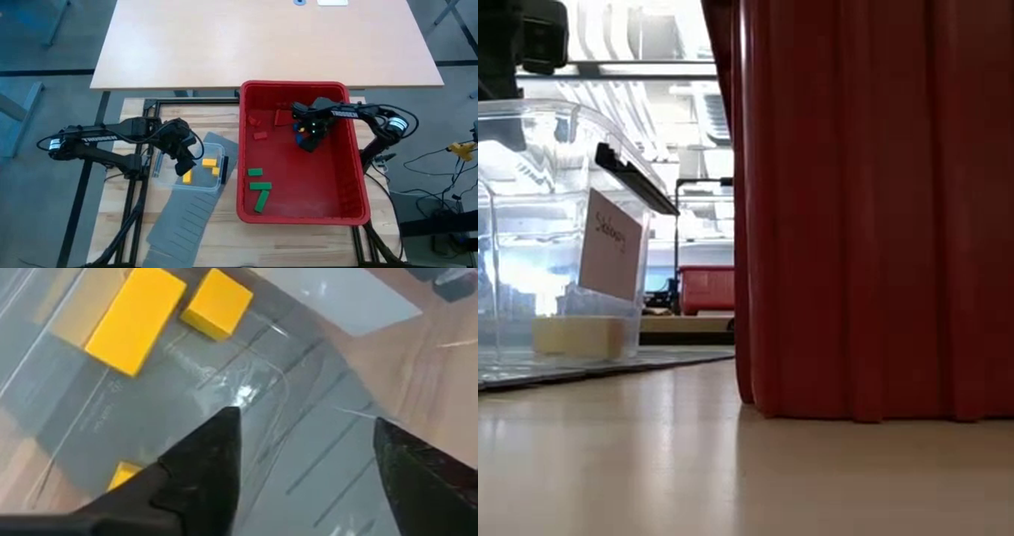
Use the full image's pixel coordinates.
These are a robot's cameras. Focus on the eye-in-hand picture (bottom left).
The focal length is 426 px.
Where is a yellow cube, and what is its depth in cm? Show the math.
Position in the image: (219, 305)
Endpoints: (201, 333), (233, 280)
Apparent size = √((233 − 201)² + (333 − 280)²) = 62 px
True size ≈ 4.0 cm
Distance = focal length × true size / apparent size = 426 × 4.0 / 62 = 27.5 cm
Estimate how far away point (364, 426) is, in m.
0.32
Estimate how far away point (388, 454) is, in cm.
9.6
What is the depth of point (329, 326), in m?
0.32
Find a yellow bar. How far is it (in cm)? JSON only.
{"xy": [134, 315], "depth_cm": 23.2}
